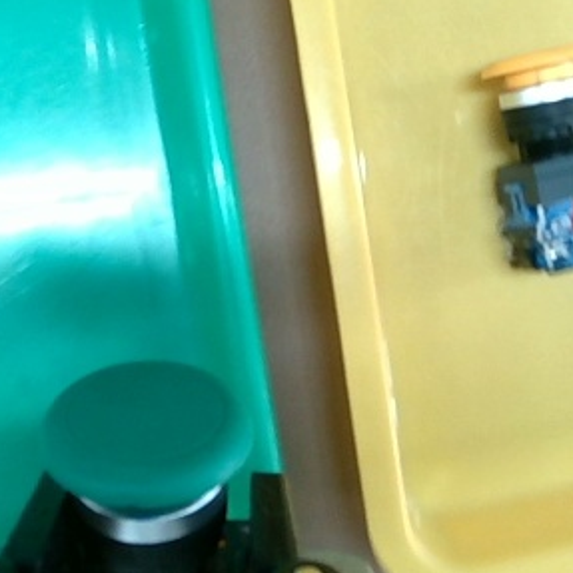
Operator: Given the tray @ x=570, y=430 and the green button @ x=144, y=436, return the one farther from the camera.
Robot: The tray.
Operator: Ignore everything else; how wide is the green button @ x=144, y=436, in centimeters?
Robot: ~3.7 cm.
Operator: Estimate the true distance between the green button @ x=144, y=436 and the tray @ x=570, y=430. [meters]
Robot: ~0.225 m.
